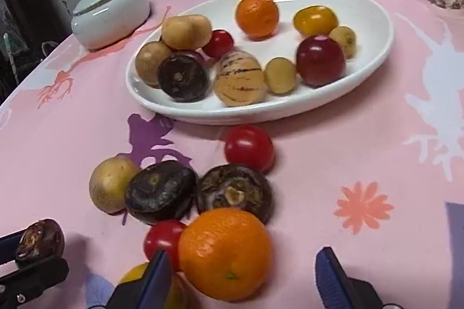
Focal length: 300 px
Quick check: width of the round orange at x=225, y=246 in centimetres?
4.4

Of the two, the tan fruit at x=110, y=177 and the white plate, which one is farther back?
white plate

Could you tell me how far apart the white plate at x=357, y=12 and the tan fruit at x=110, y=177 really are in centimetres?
27.9

